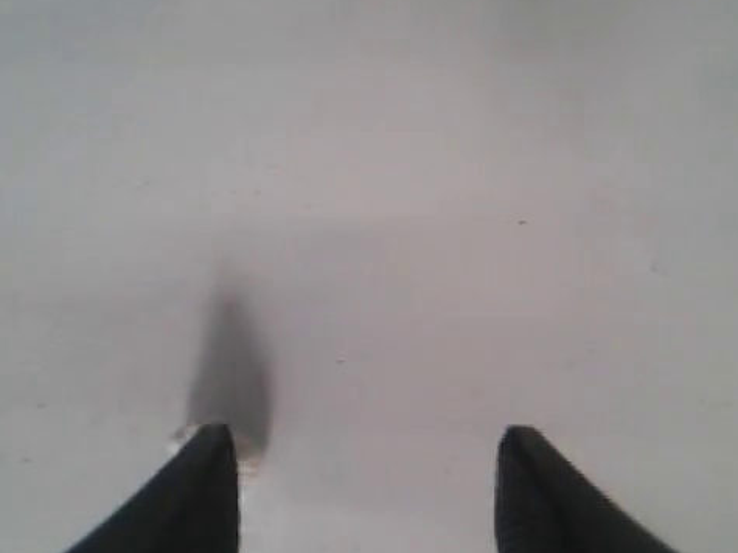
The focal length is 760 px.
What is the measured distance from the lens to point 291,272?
19.1 cm

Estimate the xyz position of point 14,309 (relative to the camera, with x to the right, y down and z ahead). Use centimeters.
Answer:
(-9.0, 0.8, 19.5)

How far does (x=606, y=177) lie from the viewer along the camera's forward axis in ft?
0.62

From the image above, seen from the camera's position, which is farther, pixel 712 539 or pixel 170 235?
pixel 170 235

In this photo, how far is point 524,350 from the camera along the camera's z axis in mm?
181

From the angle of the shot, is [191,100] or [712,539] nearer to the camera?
[712,539]

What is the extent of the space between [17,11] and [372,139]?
107 mm

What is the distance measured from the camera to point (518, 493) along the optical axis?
0.353ft

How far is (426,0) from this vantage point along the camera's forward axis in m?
0.20

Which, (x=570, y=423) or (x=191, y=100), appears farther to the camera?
(x=191, y=100)

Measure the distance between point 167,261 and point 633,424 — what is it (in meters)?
0.12

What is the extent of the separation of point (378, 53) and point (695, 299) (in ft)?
0.33

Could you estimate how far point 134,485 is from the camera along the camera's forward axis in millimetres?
182

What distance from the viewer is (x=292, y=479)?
178 mm

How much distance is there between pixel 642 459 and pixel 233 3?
156 millimetres

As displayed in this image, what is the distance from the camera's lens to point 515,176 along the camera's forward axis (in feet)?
0.63

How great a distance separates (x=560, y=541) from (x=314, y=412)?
98 millimetres

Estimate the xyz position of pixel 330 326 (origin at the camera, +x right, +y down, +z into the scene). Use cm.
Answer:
(-0.9, 1.2, 18.6)

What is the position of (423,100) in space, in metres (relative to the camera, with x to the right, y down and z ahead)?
(0.014, -0.046, 0.199)

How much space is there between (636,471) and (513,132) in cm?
8.6

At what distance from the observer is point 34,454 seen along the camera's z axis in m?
0.18
